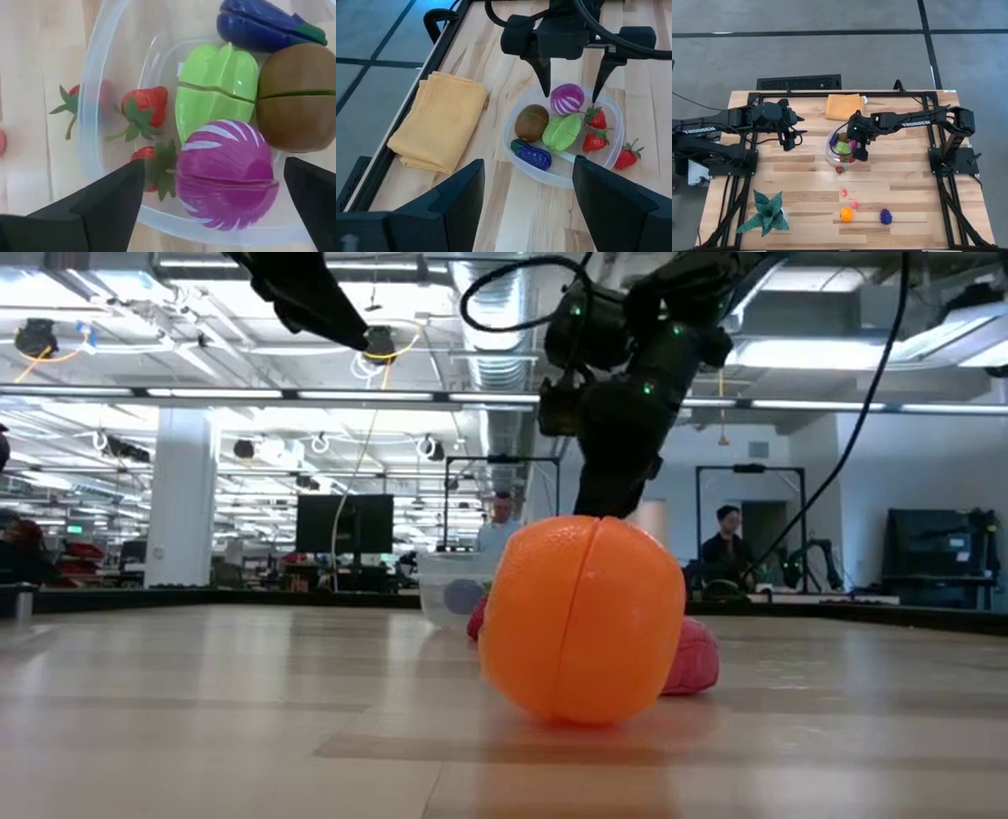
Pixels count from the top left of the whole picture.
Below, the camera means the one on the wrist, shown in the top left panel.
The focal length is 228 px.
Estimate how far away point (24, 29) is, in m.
0.211
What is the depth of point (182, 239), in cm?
17.3
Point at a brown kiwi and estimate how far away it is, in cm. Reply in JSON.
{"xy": [302, 97], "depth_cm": 12.1}
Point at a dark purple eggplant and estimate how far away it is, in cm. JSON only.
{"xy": [267, 25], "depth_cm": 14.6}
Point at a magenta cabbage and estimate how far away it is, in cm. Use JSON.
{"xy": [225, 173], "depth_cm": 9.9}
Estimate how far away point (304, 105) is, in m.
0.121
